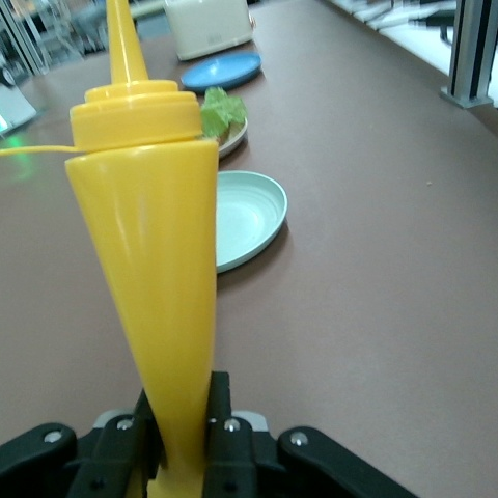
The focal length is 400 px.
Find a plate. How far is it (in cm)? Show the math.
Pixel: (227, 72)
Endpoints: (183, 81), (261, 64)
Span in the image = sqrt((261 - 183)^2 + (81 - 64)^2) = 80 px
Physical span: about 18.8 cm
Depth = focal length * physical span / span in the image = 400 * 18.8 / 80 = 94.0 cm
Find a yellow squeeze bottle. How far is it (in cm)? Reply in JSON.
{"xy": [144, 182], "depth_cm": 10.1}
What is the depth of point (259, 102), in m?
0.795
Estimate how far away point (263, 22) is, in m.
1.340
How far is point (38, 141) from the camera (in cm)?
96.4
